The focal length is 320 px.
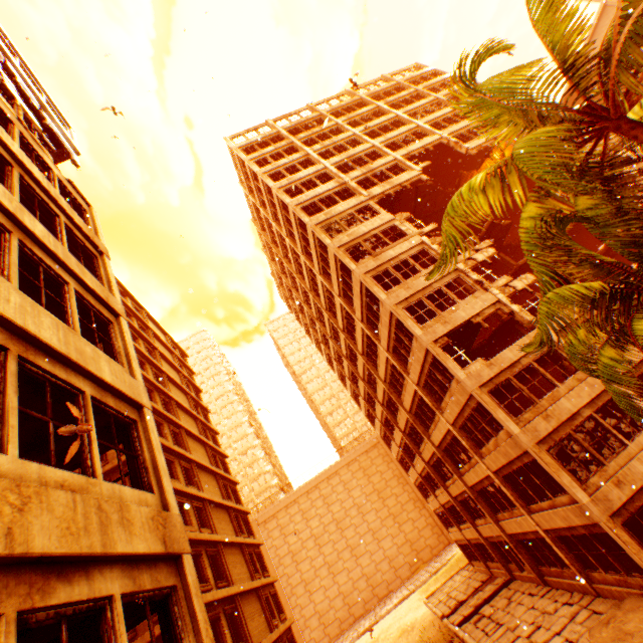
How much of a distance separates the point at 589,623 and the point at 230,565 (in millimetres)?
19460

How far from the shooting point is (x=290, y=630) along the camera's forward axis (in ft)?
84.3

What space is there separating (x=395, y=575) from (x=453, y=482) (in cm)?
3328

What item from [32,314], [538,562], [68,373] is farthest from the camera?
[538,562]

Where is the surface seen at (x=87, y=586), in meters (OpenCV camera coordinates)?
(-2.50, 2.83, 3.44)

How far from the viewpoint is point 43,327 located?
4.96 m

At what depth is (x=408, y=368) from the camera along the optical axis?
20.4 metres

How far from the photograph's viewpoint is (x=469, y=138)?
2773 centimetres

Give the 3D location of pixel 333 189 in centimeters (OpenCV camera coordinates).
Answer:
(92, -1047, 2548)

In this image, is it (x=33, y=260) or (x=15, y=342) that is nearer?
(x=15, y=342)

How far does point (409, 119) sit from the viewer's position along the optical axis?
30.2m

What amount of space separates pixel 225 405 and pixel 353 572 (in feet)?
138

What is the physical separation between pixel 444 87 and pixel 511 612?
4583cm

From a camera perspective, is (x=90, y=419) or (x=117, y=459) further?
(x=117, y=459)

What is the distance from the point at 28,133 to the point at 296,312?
127 feet

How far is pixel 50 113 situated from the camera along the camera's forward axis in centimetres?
1389

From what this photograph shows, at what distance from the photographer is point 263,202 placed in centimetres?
3241

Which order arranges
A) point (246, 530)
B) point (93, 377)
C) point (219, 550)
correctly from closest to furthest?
1. point (93, 377)
2. point (219, 550)
3. point (246, 530)

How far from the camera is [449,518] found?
2883cm

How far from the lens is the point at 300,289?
36.3 metres

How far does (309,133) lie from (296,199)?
1069 cm

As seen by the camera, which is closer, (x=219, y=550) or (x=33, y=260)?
(x=33, y=260)

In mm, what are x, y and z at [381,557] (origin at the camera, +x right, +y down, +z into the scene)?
(8838, 34831, 47531)
